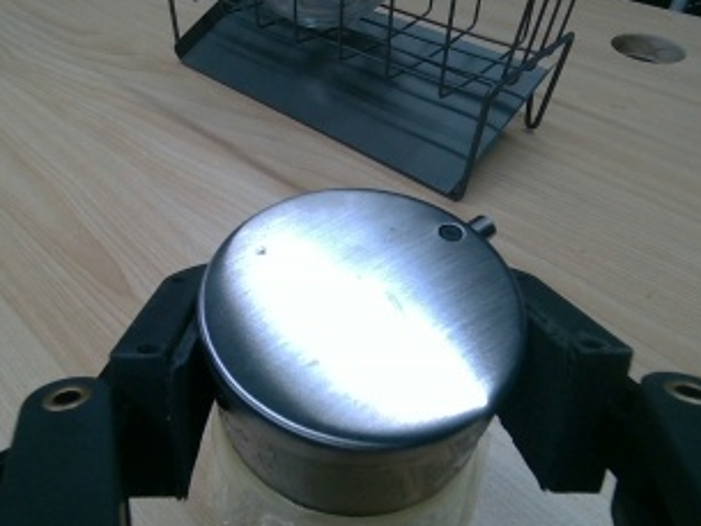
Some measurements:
**Which sits in front relative to the camera, the surface at [378, 488] or the surface at [557, 511]?
A: the surface at [378, 488]
B: the surface at [557, 511]**
A

**What is the depth value of the surface at [286, 76]?
A: 20.4cm
B: 31.7cm
C: 49.3cm**
B

**What depth would a depth sensor at the camera report for the surface at [345, 53]?
A: 17.7cm
B: 31.5cm**
B

**Which is closest to the camera between the surface at [692, 274] and the surface at [515, 499]?
A: the surface at [515, 499]
B: the surface at [692, 274]**
A

**how far away is the surface at [67, 138] from the camera in this shot
A: 27.7cm
B: 120.8cm
C: 57.8cm**
A

**Measure the surface at [286, 76] to the surface at [515, 499], straight line.
A: 26.5cm
B: 3.3cm
C: 6.6cm
D: 13.3cm**
A

**how far between the surface at [67, 138] and the surface at [345, 53]
A: 12.3cm
B: 25.3cm
C: 17.7cm
D: 8.6cm**
C

